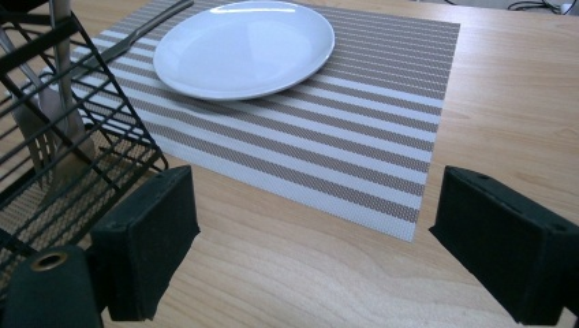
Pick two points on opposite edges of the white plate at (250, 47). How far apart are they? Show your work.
Physical size ≈ 19.7 cm
Opposite edges: (155, 65), (334, 35)
Apparent size = √((334 − 155)² + (65 − 35)²) = 181 px
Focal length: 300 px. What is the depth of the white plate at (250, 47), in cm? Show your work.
Depth = focal length × physical size ÷ apparent size = 300 × 19.7 ÷ 181 = 32.7 cm
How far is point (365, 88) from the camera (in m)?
0.29
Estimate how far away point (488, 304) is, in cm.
16.9
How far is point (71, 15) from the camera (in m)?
0.15
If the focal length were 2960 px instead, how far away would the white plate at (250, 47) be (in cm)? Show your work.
Depth = focal length × physical size ÷ apparent size = 2960 × 19.7 ÷ 181 = 322.2 cm
